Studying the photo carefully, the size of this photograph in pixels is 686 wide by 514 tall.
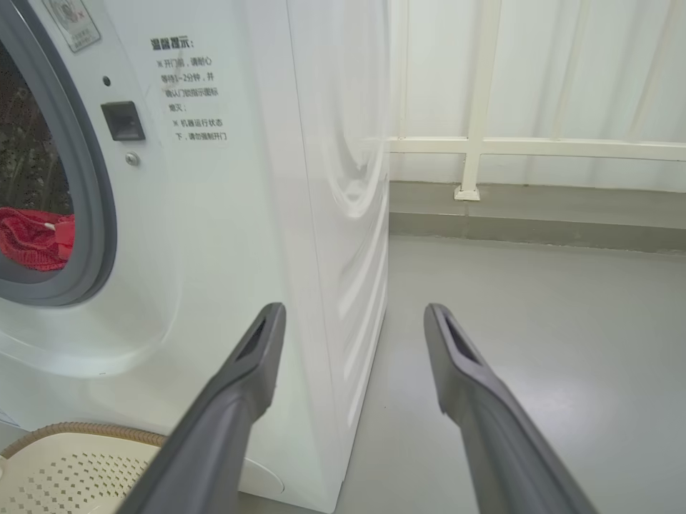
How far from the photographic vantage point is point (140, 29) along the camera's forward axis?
148mm

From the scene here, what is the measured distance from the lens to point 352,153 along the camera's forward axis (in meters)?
0.325

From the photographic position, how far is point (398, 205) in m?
0.956

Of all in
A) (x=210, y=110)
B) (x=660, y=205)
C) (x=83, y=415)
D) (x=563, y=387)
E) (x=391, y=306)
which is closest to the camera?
(x=210, y=110)

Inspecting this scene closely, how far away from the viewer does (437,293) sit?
0.746 m

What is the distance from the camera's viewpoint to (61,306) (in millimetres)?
321

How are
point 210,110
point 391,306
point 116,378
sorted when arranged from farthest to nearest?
point 391,306 > point 116,378 > point 210,110

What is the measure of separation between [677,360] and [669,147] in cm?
53.1

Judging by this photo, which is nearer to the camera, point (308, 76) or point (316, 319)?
point (308, 76)

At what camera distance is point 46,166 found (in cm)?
51.8

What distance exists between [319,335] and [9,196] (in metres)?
0.459

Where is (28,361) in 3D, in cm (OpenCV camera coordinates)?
(-33.3, 11.1, 35.6)

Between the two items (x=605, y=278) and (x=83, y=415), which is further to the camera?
(x=605, y=278)

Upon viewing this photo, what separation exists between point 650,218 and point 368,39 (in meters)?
0.872

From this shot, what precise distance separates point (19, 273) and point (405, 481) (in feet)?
1.640

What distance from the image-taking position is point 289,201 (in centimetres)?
19.6

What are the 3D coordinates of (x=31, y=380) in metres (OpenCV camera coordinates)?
(-0.348, 0.138, 0.376)

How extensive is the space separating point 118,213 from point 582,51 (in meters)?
0.995

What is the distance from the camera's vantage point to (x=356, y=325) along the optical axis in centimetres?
41.1

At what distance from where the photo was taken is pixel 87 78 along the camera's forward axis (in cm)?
18.8

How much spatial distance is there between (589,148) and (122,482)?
109.1 cm

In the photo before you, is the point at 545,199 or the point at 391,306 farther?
the point at 545,199

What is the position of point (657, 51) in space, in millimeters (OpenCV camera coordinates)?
(704, -461, 741)
